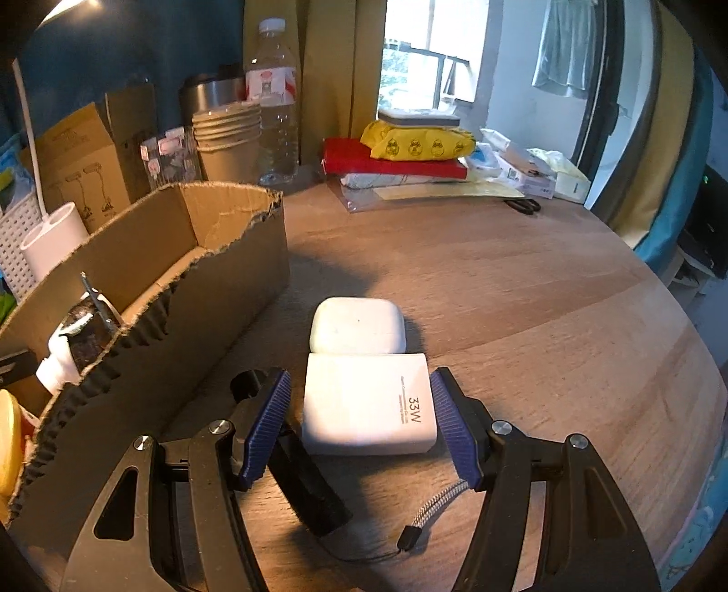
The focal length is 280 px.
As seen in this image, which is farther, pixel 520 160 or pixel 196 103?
pixel 520 160

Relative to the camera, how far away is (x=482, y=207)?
306 millimetres

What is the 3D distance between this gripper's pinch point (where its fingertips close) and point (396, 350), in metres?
0.025

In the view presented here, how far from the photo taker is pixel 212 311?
0.421ft

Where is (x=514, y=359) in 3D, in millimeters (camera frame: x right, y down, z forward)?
(101, 40, 161)

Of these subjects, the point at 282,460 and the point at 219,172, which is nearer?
the point at 282,460

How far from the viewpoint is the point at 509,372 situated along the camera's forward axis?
154 millimetres

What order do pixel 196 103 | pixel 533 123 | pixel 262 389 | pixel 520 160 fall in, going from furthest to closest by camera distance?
pixel 533 123, pixel 520 160, pixel 196 103, pixel 262 389

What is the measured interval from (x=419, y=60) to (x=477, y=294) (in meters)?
2.209

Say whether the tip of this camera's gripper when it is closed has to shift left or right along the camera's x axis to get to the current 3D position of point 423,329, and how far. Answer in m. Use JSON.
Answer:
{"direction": "right", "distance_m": 0.040}

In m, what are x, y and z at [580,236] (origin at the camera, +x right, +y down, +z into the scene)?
(0.296, -0.083, 0.285)

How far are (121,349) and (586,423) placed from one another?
24.9 centimetres

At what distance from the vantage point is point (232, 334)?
15.3 cm

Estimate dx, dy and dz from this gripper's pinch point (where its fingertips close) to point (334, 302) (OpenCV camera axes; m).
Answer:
(-0.016, -0.034, 0.034)

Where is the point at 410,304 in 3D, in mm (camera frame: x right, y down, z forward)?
(35, 4, 192)

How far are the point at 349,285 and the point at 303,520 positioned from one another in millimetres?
155

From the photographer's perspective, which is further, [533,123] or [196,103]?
[533,123]

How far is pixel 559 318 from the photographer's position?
0.609ft

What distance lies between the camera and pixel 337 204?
0.957 feet

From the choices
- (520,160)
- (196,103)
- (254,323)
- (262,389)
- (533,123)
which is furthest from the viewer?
(533,123)

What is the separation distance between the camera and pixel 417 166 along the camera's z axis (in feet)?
1.012

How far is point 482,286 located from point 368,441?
0.509ft

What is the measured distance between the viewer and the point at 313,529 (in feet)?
0.271

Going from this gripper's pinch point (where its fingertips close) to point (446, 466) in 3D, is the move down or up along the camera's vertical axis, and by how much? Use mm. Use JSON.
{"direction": "down", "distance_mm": 47}

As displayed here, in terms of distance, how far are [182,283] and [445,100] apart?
230.5cm

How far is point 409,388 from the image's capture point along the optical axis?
119 millimetres
